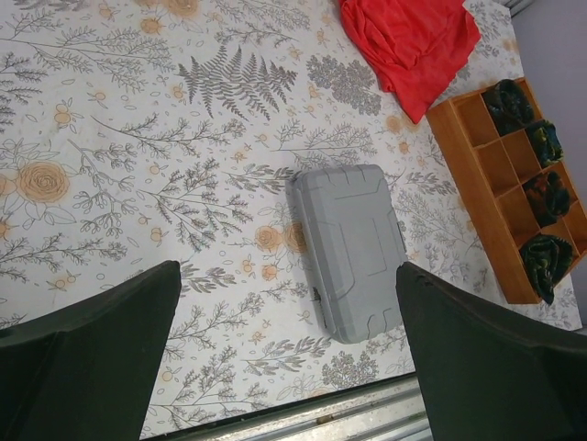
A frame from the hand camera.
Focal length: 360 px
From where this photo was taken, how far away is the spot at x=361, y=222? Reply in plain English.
The spot at x=361, y=222 has a depth from the camera of 0.414 m.
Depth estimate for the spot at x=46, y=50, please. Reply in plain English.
The depth of the spot at x=46, y=50 is 0.341 m.
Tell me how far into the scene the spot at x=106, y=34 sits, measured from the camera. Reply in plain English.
The distance from the camera to the spot at x=106, y=34 is 0.371 m.
